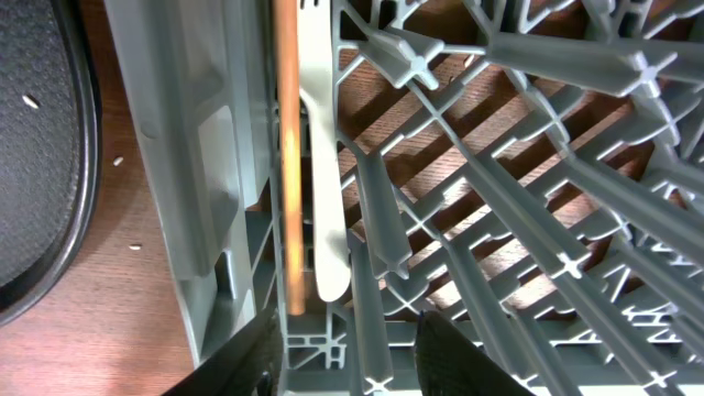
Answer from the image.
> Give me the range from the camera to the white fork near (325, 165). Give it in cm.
15.7
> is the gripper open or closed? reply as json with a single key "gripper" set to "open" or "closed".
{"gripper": "open"}
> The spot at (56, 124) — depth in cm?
16.8
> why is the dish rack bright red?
it isn't red, the rack is grey.
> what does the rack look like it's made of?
grey plastic
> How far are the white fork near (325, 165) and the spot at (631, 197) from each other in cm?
12.5
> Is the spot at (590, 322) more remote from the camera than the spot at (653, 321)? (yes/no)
No.
